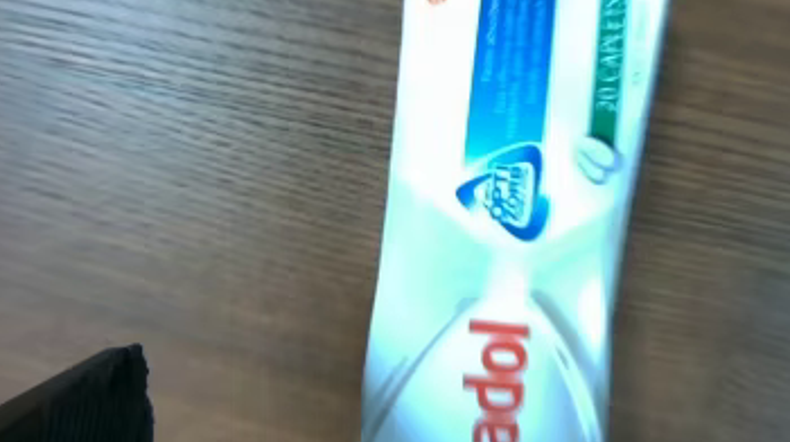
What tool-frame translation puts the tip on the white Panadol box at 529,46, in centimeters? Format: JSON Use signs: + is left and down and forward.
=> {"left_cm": -0.5, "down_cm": -2.4, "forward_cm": 6.3}
